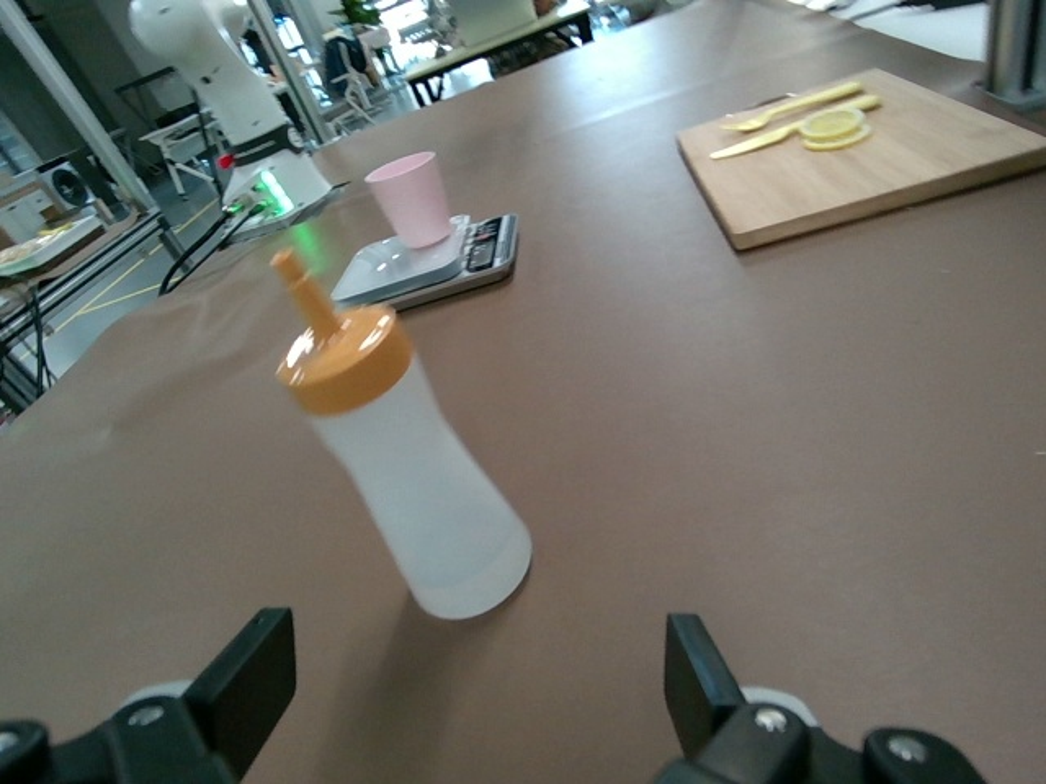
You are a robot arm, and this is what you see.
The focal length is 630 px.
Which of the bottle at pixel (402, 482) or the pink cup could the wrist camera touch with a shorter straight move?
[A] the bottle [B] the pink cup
[A] the bottle
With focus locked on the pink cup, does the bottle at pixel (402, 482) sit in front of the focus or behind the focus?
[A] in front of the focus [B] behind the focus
[A] in front of the focus
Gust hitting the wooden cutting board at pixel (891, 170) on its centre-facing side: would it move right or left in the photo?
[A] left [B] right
[B] right
